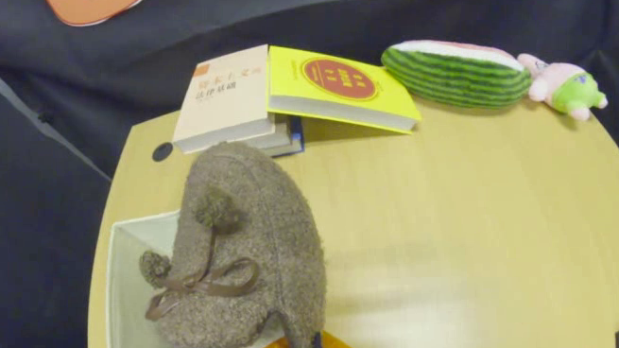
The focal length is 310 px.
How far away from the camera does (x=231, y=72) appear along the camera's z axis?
588mm

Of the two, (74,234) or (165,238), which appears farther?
(74,234)

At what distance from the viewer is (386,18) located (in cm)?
66.5

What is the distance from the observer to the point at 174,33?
0.62m

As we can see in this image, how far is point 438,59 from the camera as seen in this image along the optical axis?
0.49 meters

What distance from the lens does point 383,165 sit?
51.7 centimetres

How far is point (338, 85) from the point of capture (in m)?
0.52

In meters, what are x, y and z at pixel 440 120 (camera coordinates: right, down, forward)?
(0.258, -0.129, 0.571)

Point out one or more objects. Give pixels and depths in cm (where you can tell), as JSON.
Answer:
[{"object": "small pink-green plush", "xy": [564, 88]}, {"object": "open white storage box", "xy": [134, 313], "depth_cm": 27.6}, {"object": "watermelon plush", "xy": [455, 72], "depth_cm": 48.9}, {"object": "brown fuzzy shoe", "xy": [248, 247]}, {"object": "wooden table", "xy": [484, 247], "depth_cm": 39.2}]

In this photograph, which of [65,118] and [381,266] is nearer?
[381,266]

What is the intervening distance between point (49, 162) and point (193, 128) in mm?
603

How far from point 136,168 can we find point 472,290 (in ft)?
2.32

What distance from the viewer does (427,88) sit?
553mm

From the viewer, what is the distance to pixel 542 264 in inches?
13.88

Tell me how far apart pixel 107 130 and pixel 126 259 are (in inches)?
27.73

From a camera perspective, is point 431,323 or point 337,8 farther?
point 337,8

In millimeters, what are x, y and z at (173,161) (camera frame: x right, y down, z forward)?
(-288, -39, 618)

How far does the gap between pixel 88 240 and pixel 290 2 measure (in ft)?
3.19
